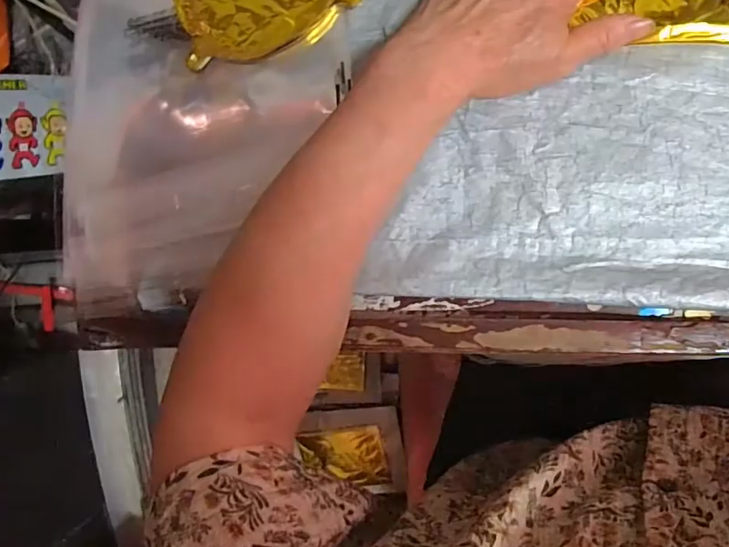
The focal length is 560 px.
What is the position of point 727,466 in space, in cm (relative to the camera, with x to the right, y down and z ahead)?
(20.3, 11.2, 25.8)

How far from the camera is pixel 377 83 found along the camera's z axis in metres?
0.280

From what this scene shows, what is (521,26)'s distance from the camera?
0.280 metres

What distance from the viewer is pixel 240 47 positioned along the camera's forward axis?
0.346 m

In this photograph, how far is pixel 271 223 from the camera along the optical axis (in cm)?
27.0

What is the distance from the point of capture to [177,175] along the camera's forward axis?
0.361m

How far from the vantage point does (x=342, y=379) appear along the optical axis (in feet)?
2.757

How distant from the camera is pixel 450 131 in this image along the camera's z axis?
0.325 metres

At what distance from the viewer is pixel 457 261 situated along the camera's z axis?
32.1cm

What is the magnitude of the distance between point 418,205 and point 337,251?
0.237 ft

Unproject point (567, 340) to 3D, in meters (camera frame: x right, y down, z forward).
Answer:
(0.113, 0.038, 0.299)

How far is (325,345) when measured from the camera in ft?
0.968

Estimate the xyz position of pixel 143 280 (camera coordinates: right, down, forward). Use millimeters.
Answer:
(-150, 2, 356)
